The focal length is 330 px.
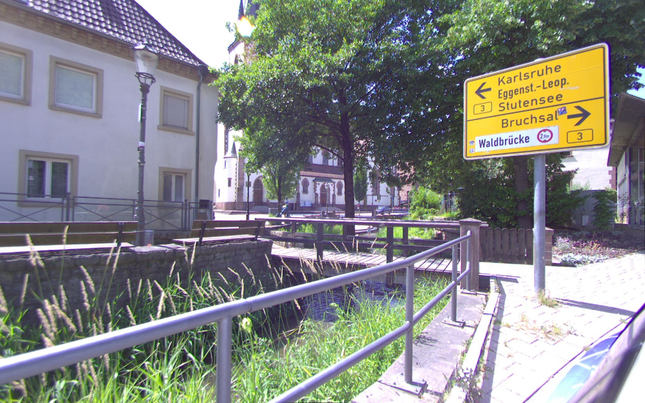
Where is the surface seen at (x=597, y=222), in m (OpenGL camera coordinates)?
(10.17, -0.87, -12.13)

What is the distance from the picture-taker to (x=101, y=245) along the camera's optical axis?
497 cm

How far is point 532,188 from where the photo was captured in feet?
43.7

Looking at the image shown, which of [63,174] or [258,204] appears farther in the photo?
[258,204]

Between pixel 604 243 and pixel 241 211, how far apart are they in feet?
147

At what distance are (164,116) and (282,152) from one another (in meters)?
4.67

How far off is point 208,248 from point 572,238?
10.9 m

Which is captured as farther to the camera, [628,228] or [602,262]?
[628,228]

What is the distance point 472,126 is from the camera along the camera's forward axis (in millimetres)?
5238

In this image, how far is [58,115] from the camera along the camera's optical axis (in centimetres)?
1024

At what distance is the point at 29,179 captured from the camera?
32.7 ft

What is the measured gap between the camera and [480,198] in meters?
16.4

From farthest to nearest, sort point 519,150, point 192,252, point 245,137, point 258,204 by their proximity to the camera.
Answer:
point 258,204 → point 245,137 → point 192,252 → point 519,150

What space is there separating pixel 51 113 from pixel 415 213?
78.8 feet

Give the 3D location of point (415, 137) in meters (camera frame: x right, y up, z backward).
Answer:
(4.56, 2.70, -15.61)

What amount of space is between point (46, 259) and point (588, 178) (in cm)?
3799

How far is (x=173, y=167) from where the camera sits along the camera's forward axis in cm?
1285

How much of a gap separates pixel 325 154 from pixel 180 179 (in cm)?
866

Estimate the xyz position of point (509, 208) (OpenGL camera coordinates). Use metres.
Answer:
(8.11, -0.44, -14.12)

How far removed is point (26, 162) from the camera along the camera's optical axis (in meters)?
9.79

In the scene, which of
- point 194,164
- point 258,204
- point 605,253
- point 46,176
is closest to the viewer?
point 605,253

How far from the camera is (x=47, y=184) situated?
33.4 feet

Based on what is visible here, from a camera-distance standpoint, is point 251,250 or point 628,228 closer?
point 251,250
